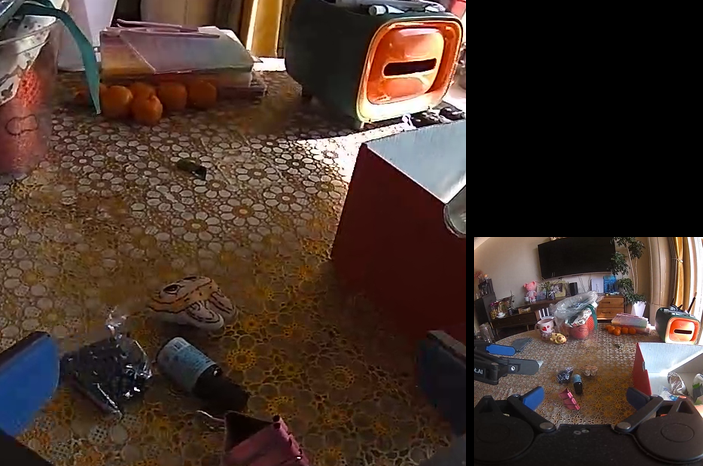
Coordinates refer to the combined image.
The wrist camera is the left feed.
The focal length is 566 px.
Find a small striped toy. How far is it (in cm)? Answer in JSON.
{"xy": [191, 301], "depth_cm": 37.1}
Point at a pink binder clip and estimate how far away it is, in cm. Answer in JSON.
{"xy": [264, 447], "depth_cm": 26.9}
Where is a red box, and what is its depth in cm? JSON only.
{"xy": [441, 257], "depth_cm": 36.3}
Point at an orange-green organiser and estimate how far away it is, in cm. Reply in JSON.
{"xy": [385, 62], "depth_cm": 62.5}
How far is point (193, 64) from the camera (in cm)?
67.5
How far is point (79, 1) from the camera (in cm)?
170.8
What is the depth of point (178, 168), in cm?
55.8
